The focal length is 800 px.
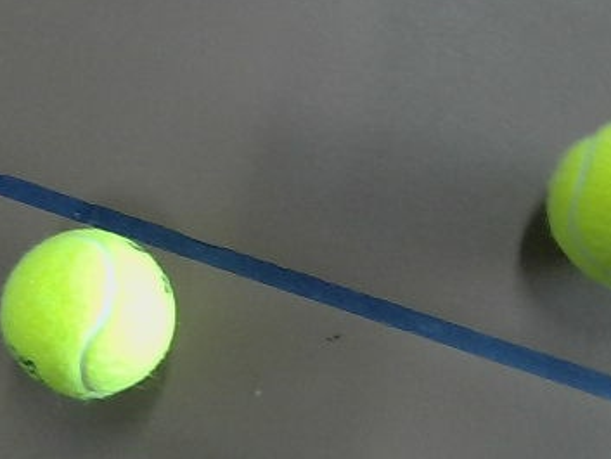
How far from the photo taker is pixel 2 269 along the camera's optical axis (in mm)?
369

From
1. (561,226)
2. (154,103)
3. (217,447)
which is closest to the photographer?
(561,226)

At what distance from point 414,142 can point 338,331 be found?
9.2 cm

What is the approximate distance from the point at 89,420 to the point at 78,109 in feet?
0.466

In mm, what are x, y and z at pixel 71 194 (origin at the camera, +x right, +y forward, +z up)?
(-107, 371, 16)

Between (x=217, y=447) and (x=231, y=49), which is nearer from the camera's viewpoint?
(x=217, y=447)

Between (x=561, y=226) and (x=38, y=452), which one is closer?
(x=561, y=226)

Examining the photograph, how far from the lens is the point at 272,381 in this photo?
13.90 inches

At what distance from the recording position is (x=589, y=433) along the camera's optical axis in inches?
13.40

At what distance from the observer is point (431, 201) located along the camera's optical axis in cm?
35.8

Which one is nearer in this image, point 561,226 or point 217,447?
point 561,226

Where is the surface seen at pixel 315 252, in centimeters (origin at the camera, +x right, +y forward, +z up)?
(0.5, 35.9, -1.0)

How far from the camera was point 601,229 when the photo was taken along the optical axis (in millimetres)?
298

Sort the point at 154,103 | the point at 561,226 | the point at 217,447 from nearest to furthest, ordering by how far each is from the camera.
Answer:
the point at 561,226 < the point at 217,447 < the point at 154,103

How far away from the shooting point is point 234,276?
36.1cm

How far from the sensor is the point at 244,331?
35.7 cm

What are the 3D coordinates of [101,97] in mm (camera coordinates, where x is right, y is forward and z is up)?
(-95, 376, 61)

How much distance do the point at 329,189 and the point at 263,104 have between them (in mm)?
50

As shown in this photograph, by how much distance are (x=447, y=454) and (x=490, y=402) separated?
0.096 feet

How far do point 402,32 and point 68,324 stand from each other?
7.74 inches

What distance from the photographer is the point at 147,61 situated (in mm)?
377

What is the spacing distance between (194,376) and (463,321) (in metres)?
0.122

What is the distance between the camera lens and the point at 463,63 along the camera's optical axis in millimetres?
366
